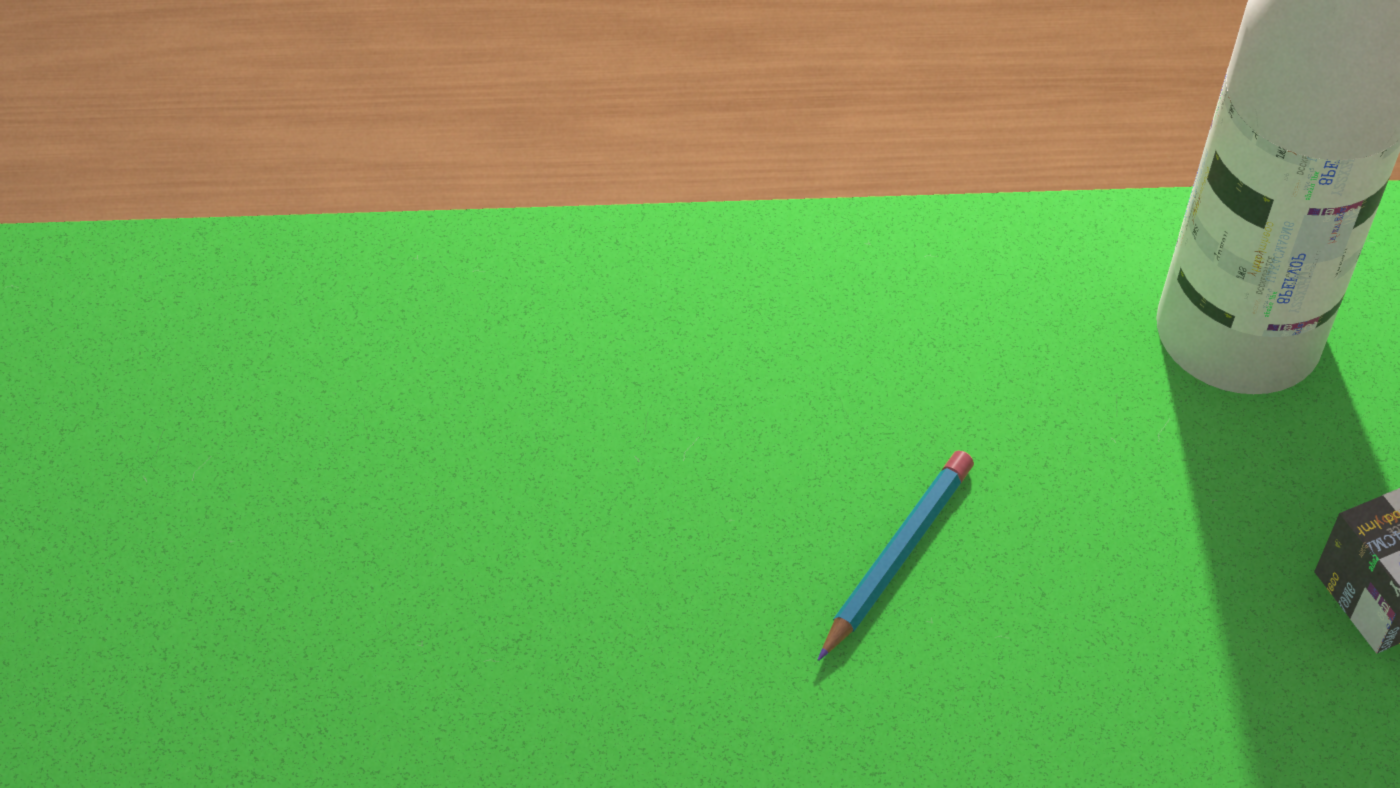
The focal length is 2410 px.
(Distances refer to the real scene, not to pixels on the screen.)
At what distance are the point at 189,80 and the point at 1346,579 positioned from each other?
131.2 centimetres

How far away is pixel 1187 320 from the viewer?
1.064 m

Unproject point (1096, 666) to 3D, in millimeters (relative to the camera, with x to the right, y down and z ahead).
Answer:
(162, 111, 984)

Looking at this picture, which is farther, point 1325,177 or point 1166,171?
point 1166,171

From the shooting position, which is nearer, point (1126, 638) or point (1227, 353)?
point (1126, 638)

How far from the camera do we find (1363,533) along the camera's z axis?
976mm

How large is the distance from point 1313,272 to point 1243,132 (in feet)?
0.254

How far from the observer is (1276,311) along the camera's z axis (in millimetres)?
1032

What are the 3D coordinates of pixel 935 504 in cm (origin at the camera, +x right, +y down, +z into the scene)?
(9.9, 4.7, 102.0)

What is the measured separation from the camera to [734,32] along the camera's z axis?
83.27 inches

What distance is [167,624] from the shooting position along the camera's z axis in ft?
3.208

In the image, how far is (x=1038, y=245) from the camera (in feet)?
3.696

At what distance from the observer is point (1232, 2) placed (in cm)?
216.6

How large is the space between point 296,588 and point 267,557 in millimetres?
20

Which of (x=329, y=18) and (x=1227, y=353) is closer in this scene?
(x=1227, y=353)

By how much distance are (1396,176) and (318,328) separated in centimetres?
123.5

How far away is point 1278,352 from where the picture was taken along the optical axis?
1054mm

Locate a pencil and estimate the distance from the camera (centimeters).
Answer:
(898,550), 100.4 centimeters
